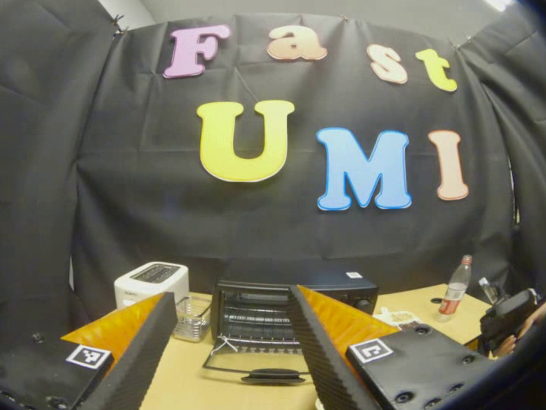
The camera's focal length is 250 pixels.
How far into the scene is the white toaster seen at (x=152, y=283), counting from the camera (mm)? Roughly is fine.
approximately 488 millimetres
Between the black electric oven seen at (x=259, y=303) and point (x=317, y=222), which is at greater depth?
point (x=317, y=222)
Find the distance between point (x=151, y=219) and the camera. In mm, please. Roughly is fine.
approximately 790 millimetres
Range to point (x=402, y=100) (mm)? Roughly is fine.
approximately 872 millimetres
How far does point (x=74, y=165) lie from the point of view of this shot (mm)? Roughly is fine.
approximately 713 millimetres
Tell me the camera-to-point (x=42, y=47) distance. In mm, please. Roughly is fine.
approximately 421 millimetres
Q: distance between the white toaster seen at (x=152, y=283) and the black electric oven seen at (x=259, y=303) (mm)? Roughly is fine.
approximately 315 millimetres
